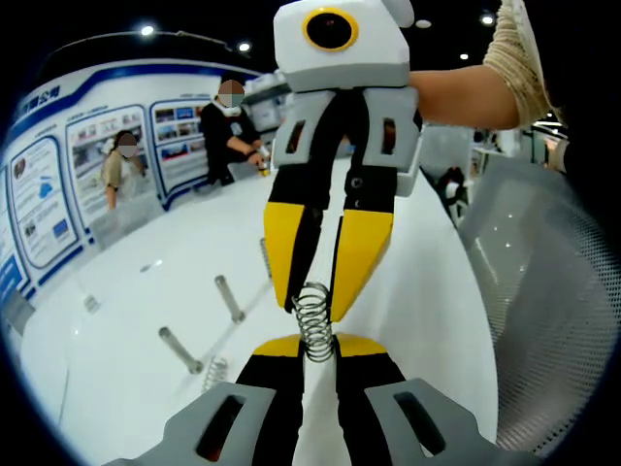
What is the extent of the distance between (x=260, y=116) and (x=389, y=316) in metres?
2.944

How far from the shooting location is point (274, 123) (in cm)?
235.1

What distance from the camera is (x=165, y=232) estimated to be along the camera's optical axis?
0.563 metres

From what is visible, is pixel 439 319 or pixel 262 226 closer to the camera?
pixel 439 319

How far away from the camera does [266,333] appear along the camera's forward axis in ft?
0.620

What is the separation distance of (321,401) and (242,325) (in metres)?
0.120

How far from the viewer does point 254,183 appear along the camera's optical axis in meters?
1.072

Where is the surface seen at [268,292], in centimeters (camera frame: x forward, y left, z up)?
(24.8, 5.8, -6.9)

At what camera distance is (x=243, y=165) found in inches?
55.04

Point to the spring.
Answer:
[311, 320]

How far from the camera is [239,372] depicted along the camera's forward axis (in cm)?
14.7

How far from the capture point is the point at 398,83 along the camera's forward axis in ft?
0.279

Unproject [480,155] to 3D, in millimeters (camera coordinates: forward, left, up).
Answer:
(3075, -3581, 1767)

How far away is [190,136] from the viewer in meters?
1.912

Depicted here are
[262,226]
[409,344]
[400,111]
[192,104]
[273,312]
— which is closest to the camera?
[400,111]

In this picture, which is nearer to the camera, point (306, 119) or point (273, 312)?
point (306, 119)

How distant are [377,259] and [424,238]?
10.86 inches

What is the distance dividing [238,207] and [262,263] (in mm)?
417
